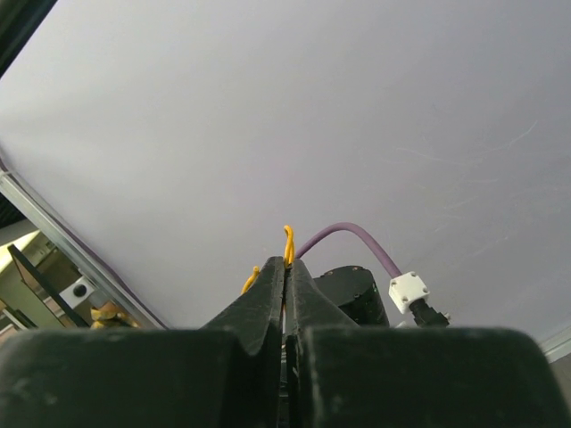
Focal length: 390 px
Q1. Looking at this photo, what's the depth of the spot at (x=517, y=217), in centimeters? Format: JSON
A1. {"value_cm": 62.1}

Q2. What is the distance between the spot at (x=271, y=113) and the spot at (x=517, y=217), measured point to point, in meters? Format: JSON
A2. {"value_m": 0.434}

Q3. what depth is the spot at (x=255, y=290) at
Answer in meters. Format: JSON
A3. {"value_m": 0.104}

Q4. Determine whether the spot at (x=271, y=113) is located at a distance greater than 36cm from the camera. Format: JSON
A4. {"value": true}

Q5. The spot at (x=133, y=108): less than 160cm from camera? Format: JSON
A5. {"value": true}

